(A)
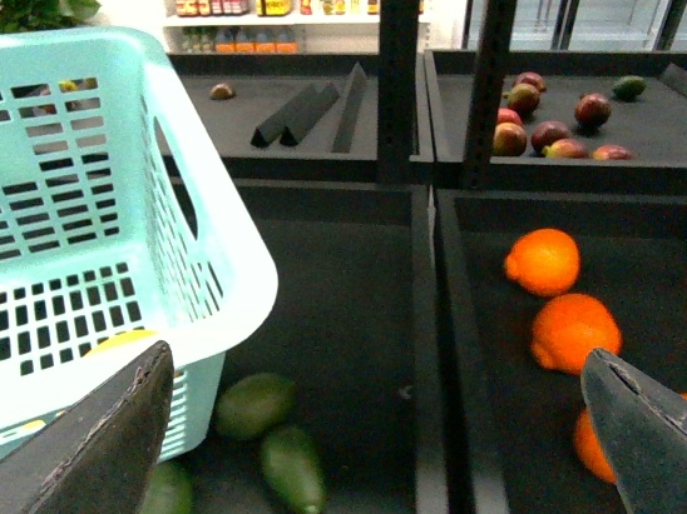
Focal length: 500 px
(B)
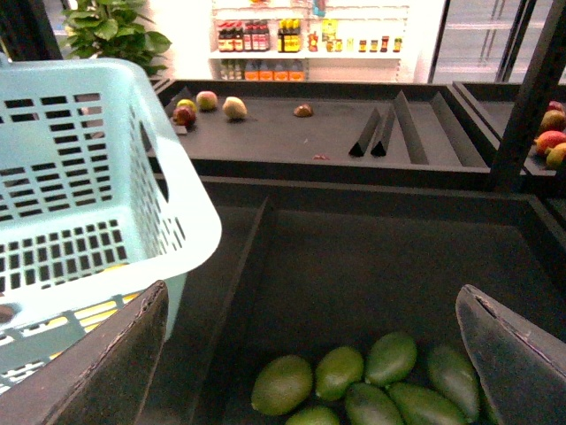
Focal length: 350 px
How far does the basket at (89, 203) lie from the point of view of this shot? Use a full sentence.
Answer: The picture puts the basket at (89, 203) at a depth of 440 mm.
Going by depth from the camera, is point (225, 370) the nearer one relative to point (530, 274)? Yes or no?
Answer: Yes
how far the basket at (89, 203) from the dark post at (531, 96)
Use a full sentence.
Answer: A string stretched from the basket at (89, 203) to the dark post at (531, 96) would measure 780 mm.
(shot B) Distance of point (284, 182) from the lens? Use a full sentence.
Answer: Looking through the camera, point (284, 182) is about 826 mm away.
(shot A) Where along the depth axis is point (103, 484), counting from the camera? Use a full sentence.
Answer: The distance from the camera to point (103, 484) is 75 mm.
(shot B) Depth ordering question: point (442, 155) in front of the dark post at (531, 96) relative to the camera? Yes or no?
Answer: No
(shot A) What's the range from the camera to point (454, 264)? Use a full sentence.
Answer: Measured from the camera, point (454, 264) is 648 mm away.
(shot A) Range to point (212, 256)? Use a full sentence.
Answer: The picture puts point (212, 256) at a depth of 257 mm.
